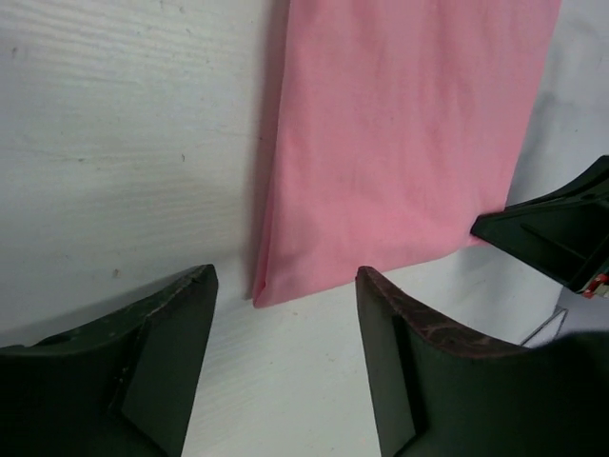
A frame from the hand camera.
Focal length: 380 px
[INFO] which nearer the point at (565,88) or the point at (346,352): the point at (346,352)
[INFO] which nearer the point at (237,249) or the point at (113,99): the point at (113,99)
[INFO] which nearer the point at (141,314) or the point at (234,295): the point at (141,314)
[INFO] the point at (575,150) camera distance: 41.9 centimeters
[INFO] Euclidean distance the point at (237,249) to the point at (565,88): 35.6 centimeters
